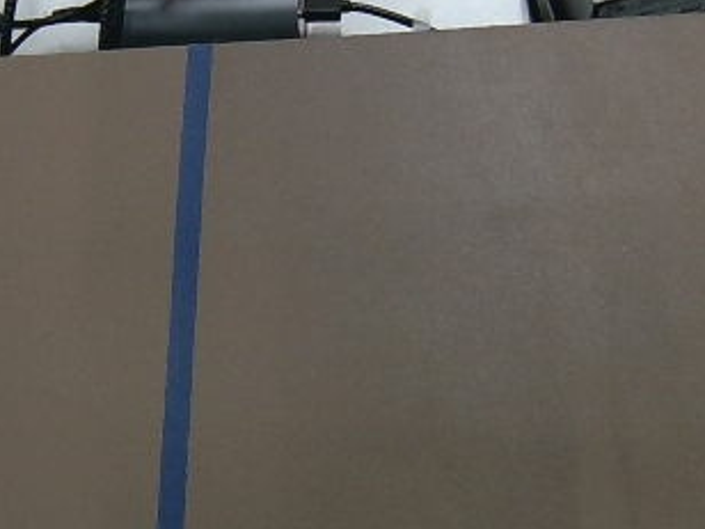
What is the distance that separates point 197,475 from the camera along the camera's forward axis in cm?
36.9

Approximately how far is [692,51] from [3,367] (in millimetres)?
279

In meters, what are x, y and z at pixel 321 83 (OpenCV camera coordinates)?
(-0.012, -0.069, 0.408)

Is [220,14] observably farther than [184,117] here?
Yes

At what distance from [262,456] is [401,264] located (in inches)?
3.35

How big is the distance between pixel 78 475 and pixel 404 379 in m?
0.121

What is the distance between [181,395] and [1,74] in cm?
15.5

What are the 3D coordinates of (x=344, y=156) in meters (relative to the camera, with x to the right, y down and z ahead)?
(-0.003, -0.040, 0.398)

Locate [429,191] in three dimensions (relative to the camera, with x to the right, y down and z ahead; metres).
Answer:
(0.028, -0.027, 0.391)

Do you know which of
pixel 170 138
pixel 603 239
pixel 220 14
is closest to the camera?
pixel 603 239

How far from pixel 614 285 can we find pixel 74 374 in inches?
7.73

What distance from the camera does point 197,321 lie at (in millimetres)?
386

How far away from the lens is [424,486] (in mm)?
361

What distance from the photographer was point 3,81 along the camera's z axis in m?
0.422

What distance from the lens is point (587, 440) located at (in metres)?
0.360

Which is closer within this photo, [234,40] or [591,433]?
[591,433]

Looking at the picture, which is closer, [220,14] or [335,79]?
[335,79]

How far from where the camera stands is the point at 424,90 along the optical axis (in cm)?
40.3

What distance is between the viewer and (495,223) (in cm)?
38.5

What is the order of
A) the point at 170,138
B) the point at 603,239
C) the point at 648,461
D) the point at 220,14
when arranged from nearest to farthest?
the point at 648,461 → the point at 603,239 → the point at 170,138 → the point at 220,14

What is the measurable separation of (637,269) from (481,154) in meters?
0.069

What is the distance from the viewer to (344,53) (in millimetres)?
410

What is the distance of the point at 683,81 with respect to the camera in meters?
0.394
